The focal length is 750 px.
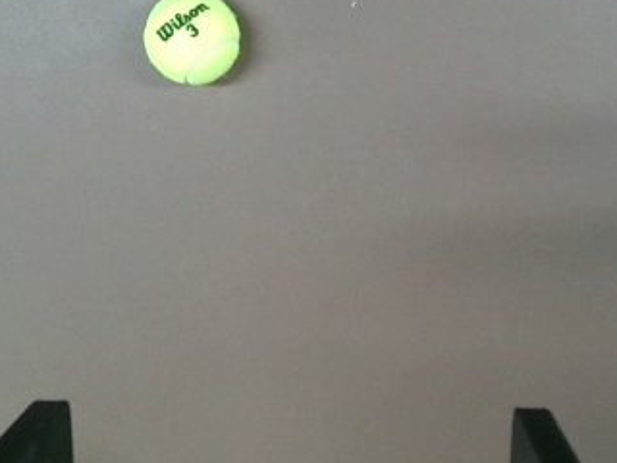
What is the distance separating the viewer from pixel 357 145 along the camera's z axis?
58.7 centimetres

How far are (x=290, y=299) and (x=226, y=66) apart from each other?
0.652ft

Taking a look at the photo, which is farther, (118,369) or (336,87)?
(118,369)

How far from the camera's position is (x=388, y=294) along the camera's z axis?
615 millimetres

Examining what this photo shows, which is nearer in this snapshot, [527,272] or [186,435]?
[527,272]

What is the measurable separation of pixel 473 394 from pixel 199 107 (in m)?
0.33

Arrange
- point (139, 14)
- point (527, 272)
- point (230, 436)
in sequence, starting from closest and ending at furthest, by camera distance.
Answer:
1. point (139, 14)
2. point (527, 272)
3. point (230, 436)

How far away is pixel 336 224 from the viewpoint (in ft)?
1.98

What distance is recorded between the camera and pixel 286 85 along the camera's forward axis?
1.895ft

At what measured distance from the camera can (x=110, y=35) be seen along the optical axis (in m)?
0.57

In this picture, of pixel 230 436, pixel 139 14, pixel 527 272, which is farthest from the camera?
pixel 230 436

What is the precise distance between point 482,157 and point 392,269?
0.380ft

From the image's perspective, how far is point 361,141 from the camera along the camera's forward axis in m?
0.59

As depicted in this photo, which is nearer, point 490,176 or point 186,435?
point 490,176

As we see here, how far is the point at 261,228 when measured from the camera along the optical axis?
605 millimetres

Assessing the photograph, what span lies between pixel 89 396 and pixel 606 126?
18.79 inches

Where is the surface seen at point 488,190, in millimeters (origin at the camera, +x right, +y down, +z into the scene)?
(144, -34, 592)

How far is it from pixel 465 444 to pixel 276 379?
17.0 cm

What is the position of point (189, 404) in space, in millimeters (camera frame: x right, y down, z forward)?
(-99, 143, 644)

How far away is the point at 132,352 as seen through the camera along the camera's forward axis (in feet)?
2.08

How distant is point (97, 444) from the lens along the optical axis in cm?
65.6

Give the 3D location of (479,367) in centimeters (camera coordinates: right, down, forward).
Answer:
(14.2, 11.2, 62.8)

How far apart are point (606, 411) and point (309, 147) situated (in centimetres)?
33.5
